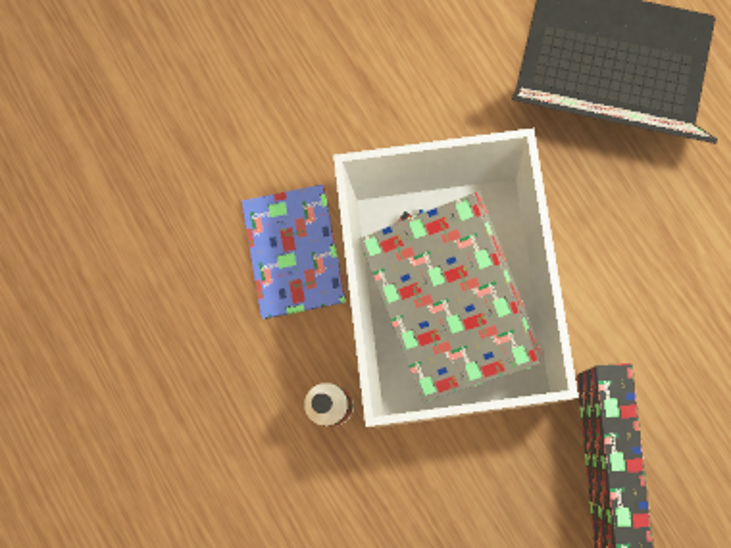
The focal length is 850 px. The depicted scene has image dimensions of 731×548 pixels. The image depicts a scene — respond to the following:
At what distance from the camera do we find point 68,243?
152.0cm

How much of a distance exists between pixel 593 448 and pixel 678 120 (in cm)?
59.2

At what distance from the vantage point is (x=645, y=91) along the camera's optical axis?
1.460m

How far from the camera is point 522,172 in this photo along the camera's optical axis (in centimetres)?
136.5

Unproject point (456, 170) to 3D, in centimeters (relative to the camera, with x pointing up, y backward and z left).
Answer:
(16.8, -137.5, -14.9)

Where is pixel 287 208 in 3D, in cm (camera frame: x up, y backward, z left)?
(11.2, -147.9, 13.2)

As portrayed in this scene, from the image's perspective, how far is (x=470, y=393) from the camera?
4.607 ft

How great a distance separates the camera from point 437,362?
1.290 meters

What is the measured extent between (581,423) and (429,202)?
1.481 feet

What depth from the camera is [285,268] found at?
1460 mm

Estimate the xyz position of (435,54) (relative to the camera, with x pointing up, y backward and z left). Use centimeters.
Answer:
(39.3, -152.2, -12.6)

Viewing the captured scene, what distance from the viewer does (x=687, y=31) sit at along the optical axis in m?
1.473

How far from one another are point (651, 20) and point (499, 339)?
2.202 ft

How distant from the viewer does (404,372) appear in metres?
1.421

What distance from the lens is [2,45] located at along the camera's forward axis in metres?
1.601
